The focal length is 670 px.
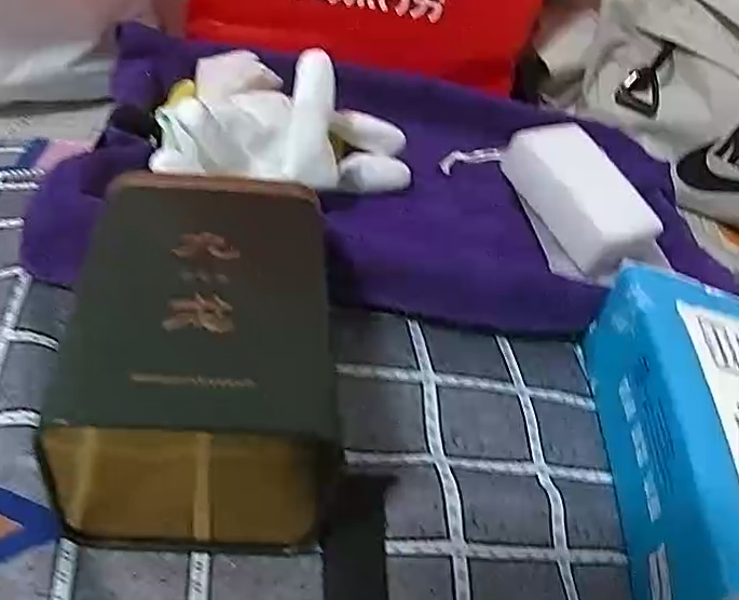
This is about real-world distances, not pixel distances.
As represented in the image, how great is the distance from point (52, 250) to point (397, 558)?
0.599 feet

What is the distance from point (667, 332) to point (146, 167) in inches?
9.17

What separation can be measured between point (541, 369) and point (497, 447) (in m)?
0.055

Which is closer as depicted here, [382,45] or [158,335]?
[158,335]

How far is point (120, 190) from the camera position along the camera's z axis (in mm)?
222

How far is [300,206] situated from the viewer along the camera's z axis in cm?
23.4

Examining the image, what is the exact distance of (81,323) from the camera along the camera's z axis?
0.558 ft

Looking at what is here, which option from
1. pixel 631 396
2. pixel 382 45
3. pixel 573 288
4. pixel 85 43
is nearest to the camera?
pixel 631 396

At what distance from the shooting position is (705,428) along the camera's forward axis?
0.208m

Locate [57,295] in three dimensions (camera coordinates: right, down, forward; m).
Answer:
(-0.127, -0.007, 0.254)

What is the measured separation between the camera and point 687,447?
0.666ft

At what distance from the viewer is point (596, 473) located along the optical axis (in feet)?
0.834

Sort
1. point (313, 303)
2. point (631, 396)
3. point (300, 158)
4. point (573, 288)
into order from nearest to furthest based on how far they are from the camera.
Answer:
point (313, 303)
point (631, 396)
point (573, 288)
point (300, 158)

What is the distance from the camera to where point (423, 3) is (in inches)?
16.01

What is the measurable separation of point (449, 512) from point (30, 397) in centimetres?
15.4

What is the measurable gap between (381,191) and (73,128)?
186mm

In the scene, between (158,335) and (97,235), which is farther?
(97,235)

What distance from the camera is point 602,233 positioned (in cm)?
31.4

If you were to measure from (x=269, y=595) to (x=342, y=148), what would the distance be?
9.35 inches

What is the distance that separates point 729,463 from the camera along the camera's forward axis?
0.647 ft

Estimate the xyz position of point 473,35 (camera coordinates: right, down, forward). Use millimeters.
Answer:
(70, -183, 423)

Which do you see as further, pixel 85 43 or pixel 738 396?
pixel 85 43

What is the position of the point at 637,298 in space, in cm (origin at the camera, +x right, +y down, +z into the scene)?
(11.0, -0.5, 26.0)
